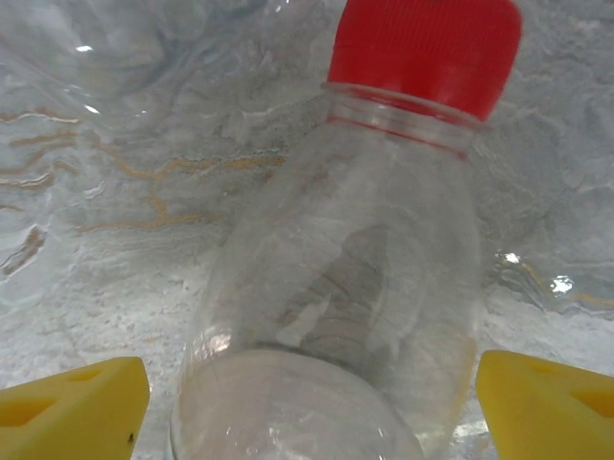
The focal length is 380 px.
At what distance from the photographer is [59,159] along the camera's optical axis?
0.115 meters

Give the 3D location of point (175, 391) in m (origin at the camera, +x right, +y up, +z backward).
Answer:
(-0.049, -0.059, -0.136)

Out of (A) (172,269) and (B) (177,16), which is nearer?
(B) (177,16)

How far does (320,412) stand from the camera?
105 mm

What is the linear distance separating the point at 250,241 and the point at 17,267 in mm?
84

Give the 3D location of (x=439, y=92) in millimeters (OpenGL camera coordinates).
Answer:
(28, 30, -80)

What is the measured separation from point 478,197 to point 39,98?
131mm

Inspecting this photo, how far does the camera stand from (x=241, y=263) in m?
0.115

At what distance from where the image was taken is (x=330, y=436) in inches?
4.12

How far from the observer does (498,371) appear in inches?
3.31

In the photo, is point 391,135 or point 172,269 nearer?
point 391,135

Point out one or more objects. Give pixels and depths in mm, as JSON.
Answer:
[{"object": "red cap", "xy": [422, 53], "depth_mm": 76}]

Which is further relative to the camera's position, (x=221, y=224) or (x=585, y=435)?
(x=221, y=224)

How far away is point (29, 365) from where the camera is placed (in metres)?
0.139

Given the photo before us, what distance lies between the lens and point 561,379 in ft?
0.239

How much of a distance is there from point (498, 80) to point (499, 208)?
0.038 m

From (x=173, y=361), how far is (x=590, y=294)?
13.6cm

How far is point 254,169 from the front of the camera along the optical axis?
109 millimetres
